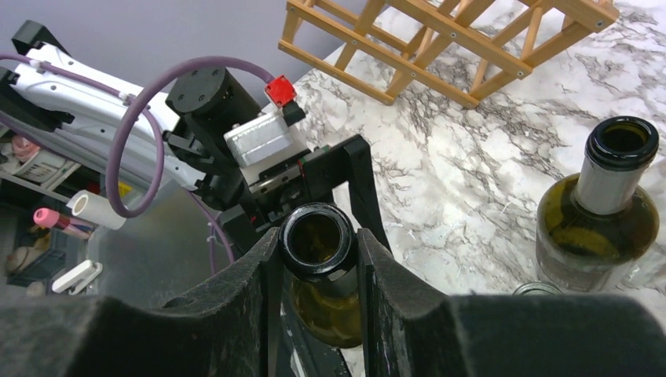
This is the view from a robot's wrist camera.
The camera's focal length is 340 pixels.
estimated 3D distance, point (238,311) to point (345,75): 23.0 inches
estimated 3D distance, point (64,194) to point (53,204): 8.6 inches
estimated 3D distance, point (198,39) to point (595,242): 29.2 inches
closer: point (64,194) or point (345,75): point (345,75)
